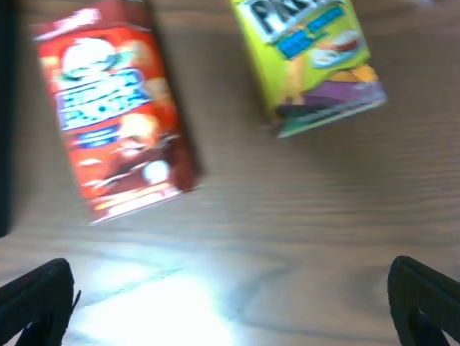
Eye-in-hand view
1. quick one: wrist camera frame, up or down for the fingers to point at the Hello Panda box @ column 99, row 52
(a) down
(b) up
(b)
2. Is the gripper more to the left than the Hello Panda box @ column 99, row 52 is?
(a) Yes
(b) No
(b)
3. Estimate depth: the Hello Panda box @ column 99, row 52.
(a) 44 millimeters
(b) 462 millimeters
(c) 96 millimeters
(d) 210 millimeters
(d)
